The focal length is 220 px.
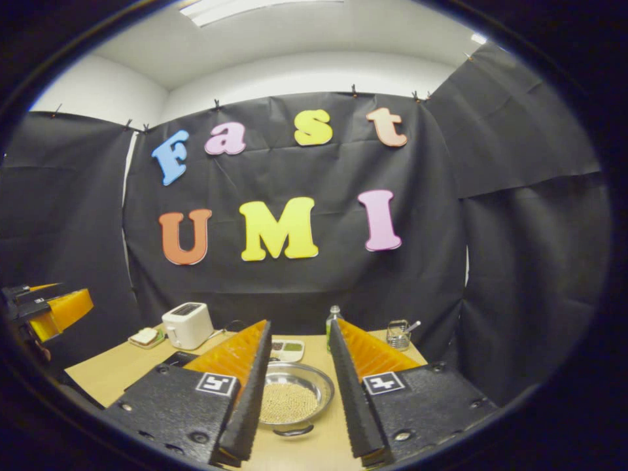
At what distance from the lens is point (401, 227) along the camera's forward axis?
900mm

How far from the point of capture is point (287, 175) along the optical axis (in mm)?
971

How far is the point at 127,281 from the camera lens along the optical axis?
30.38 inches

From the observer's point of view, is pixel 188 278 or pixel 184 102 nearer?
pixel 188 278

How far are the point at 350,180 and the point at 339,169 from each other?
85 millimetres

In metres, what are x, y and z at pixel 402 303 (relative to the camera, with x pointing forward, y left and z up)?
(0.884, -0.424, -0.360)

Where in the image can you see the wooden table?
[119, 373]

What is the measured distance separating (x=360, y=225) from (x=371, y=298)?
38.1 cm

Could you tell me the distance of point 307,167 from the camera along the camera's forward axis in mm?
964

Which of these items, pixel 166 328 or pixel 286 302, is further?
pixel 286 302

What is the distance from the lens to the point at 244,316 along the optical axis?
3.006 ft

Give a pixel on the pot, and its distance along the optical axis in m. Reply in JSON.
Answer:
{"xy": [296, 396], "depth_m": 0.405}

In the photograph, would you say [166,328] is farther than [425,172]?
No

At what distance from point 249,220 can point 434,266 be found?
90.6 centimetres

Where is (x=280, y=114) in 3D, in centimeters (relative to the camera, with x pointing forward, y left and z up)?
(99.6, 17.0, 78.1)

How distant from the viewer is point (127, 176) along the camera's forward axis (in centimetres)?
82.1

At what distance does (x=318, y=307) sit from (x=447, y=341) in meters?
0.771

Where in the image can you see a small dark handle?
[292, 432]

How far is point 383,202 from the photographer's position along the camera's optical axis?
0.910 m

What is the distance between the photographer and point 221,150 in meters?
0.961
